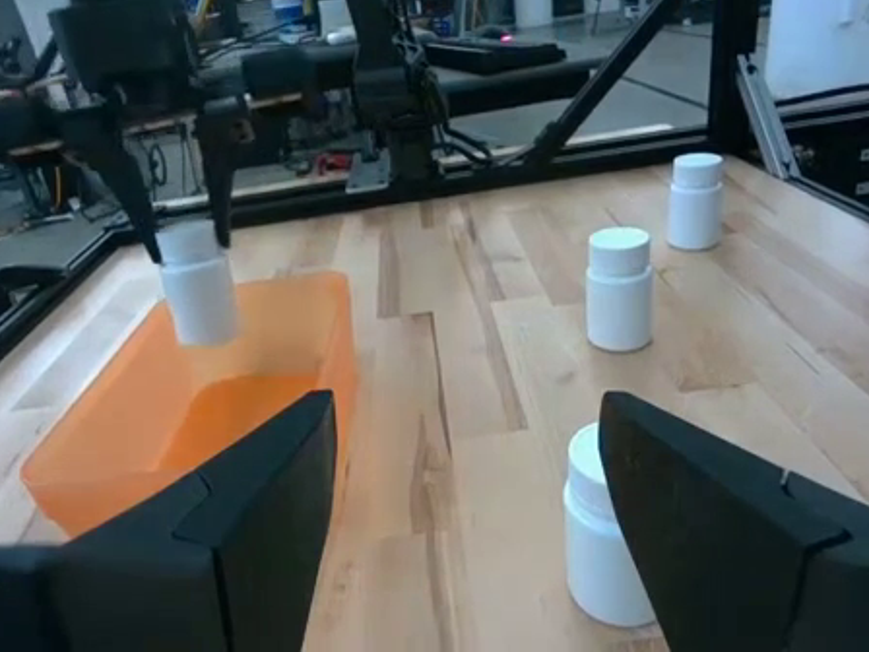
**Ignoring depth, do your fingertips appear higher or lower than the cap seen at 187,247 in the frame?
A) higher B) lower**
B) lower

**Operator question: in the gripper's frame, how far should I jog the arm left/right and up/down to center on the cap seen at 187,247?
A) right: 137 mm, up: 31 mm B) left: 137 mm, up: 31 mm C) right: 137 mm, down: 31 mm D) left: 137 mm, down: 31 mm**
D) left: 137 mm, down: 31 mm

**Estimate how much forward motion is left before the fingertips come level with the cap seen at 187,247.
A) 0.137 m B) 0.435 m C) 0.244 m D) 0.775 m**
C) 0.244 m

